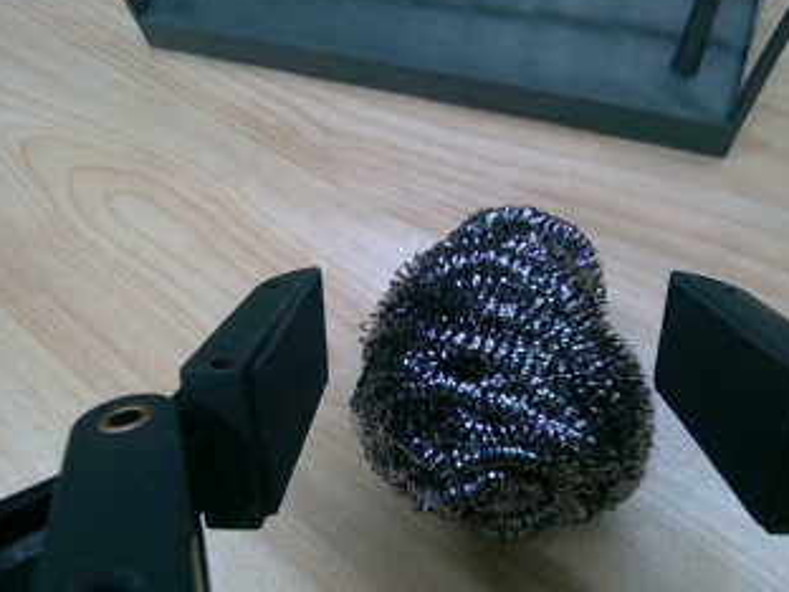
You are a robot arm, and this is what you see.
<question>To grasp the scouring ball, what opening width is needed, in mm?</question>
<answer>47</answer>
